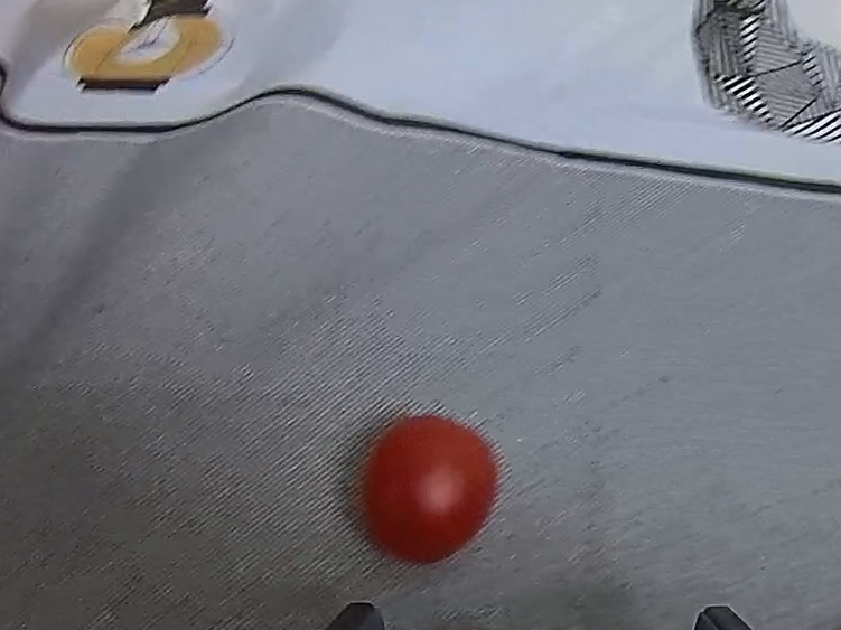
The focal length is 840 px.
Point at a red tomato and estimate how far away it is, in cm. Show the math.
Location: (432, 473)
Opposite edges: (404, 558), (450, 419)
Span in pixels = sqrt((450 - 404)**2 + (558 - 419)**2) = 146 px
Actual span ~ 3.4 cm
Depth = focal length * actual span / span in pixels = 840 * 3.4 / 146 = 19.6 cm
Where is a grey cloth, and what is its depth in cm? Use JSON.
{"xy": [9, 403], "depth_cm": 19.3}
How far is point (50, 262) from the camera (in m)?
0.213
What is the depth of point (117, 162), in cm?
23.1
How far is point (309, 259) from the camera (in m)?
0.221
